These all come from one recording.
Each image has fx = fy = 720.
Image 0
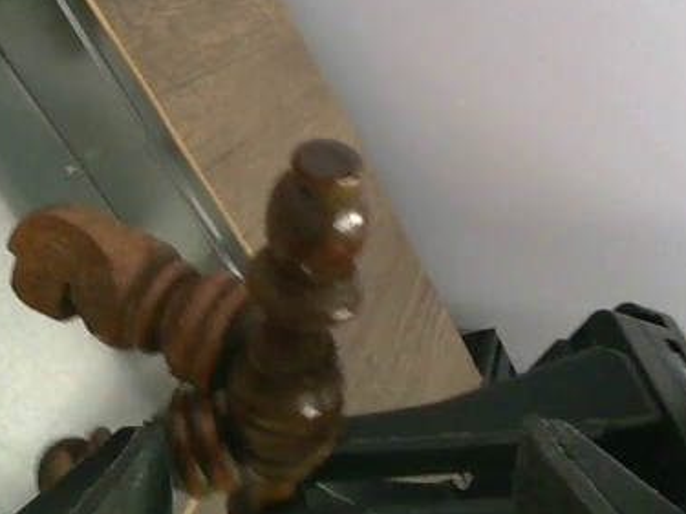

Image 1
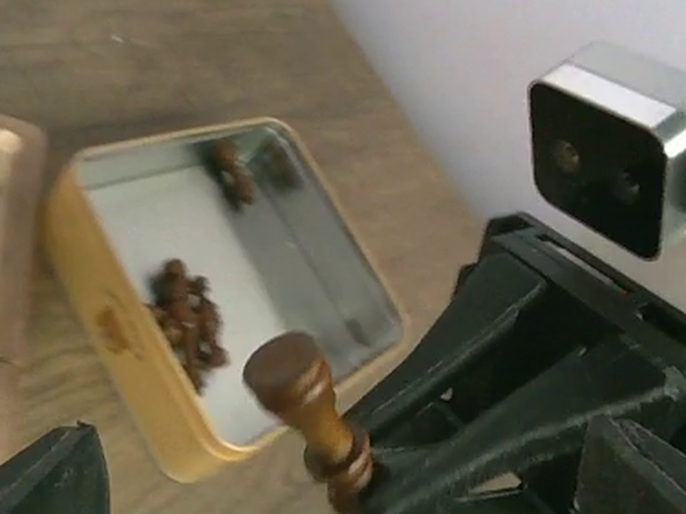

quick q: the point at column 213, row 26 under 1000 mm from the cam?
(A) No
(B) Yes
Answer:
(B)
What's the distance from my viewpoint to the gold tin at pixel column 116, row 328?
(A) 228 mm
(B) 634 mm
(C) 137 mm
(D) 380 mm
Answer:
(D)
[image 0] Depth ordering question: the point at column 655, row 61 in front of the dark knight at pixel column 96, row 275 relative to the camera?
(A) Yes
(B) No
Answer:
(B)
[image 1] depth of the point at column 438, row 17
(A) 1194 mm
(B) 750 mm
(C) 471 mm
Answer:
(B)
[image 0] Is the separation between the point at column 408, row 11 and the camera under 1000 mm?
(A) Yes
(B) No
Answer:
(A)
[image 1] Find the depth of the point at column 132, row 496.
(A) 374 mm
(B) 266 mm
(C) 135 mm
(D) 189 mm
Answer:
(A)
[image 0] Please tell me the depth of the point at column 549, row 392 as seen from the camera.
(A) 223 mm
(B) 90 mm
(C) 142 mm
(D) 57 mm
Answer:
(C)
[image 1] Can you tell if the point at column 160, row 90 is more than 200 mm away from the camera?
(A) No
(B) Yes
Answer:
(B)
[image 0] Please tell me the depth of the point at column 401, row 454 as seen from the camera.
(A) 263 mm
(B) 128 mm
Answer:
(B)
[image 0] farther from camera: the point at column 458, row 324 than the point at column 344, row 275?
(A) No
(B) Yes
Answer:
(B)
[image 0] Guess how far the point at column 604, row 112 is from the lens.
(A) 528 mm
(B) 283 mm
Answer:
(A)
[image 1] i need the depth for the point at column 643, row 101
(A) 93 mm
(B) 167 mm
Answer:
(B)
